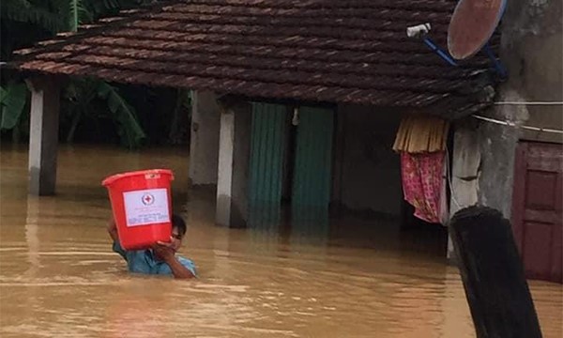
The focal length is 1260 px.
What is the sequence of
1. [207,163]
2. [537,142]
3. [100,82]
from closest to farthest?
[537,142], [207,163], [100,82]

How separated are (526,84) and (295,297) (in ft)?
12.6

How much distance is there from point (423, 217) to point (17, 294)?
17.6 feet

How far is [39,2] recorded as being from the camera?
27703mm

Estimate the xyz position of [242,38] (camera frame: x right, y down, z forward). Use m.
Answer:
(-0.50, -1.69, 16.25)

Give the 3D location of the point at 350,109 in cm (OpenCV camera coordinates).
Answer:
(103, -89, 1877)

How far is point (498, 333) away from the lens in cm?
355

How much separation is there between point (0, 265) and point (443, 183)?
4950 mm

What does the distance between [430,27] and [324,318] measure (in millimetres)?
5285

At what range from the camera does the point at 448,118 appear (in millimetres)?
13477

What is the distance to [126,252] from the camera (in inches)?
443

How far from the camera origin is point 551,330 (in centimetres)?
1035

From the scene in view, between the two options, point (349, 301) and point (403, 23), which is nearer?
point (349, 301)

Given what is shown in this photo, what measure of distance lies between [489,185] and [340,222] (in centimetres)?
409

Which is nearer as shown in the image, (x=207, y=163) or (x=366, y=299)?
(x=366, y=299)

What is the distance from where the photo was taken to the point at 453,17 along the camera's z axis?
1239cm

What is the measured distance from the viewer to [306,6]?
16.5 m

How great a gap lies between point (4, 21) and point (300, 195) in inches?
478

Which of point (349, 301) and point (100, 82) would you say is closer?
point (349, 301)

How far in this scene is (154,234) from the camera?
1069 cm

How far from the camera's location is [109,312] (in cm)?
1012

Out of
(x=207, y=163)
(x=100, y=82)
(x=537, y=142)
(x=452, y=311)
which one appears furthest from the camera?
(x=100, y=82)

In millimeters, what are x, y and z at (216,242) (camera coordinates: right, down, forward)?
(-748, 845, 14477)
